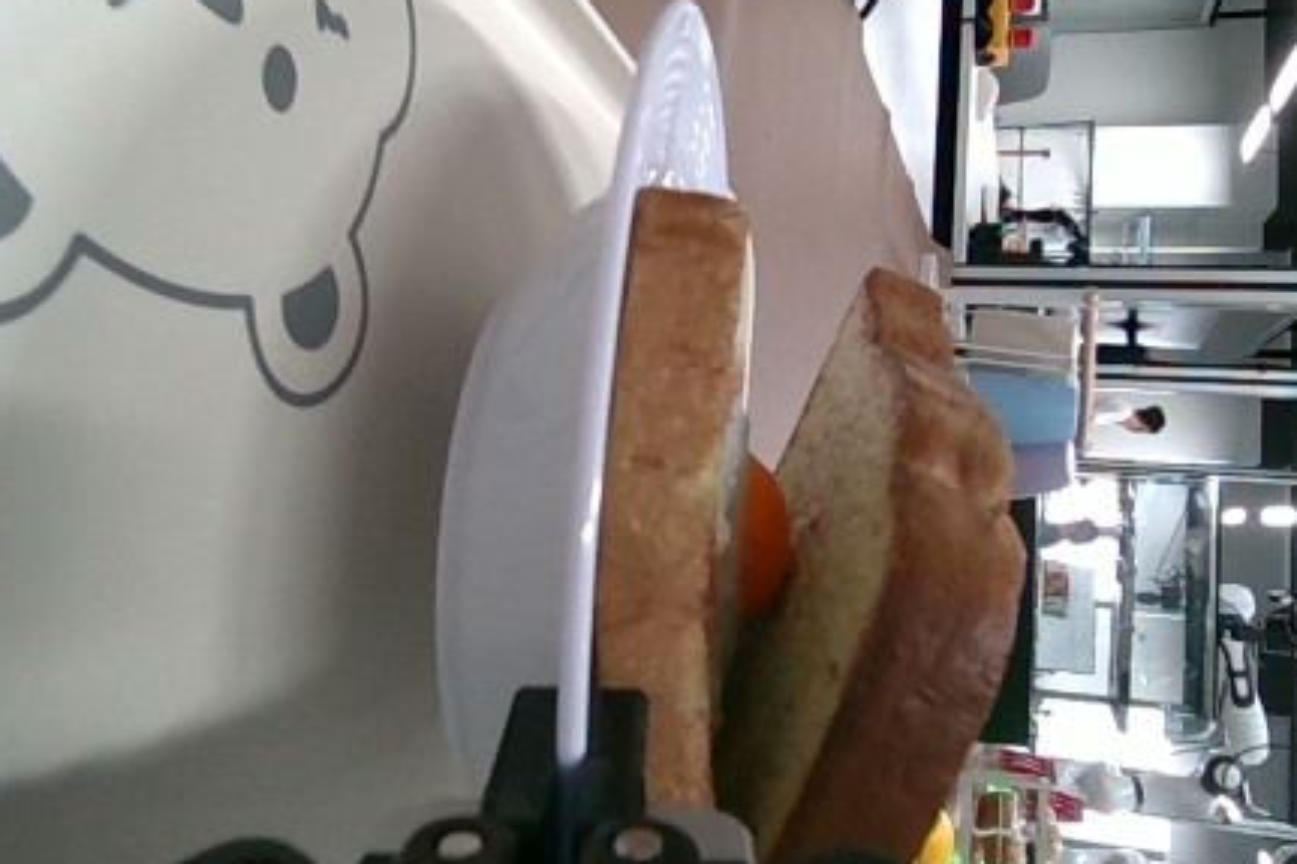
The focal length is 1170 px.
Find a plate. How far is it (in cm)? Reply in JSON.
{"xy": [531, 425], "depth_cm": 17.2}
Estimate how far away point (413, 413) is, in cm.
23.7
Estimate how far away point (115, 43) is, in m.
0.16
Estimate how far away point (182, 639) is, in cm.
17.4
